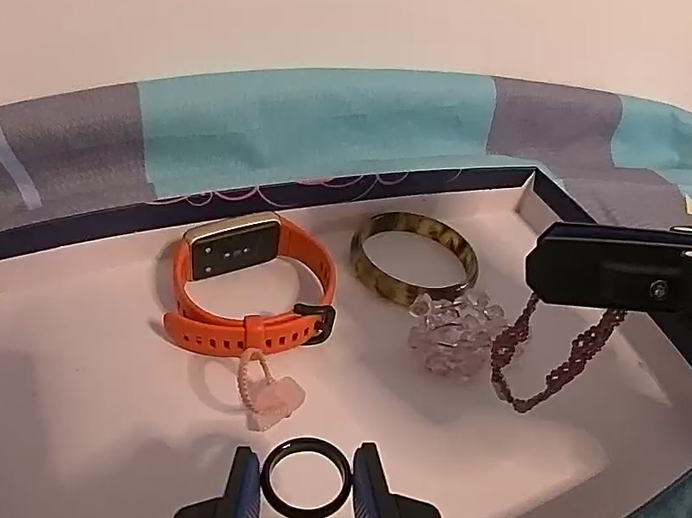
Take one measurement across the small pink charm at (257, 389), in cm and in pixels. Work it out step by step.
True size ~ 2.5 cm
Endpoints: (238, 370), (286, 418)
Apparent size = sqrt((286 - 238)**2 + (418 - 370)**2) = 68 px
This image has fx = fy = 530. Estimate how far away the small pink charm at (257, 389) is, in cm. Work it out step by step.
Depth = focal length * true size / apparent size = 530 * 2.5 / 68 = 19.5 cm
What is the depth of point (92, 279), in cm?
21.7
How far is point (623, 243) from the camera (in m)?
0.120
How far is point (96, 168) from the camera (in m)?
0.281
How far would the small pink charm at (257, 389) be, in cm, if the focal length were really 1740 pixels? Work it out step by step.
Depth = focal length * true size / apparent size = 1740 * 2.5 / 68 = 64.0 cm
